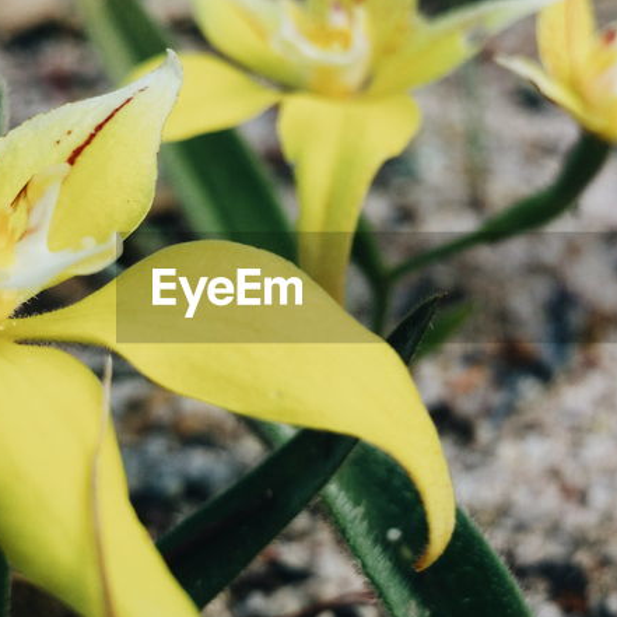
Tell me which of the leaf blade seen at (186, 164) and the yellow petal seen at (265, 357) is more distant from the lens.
leaf blade
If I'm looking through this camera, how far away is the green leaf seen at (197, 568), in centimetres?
7.5
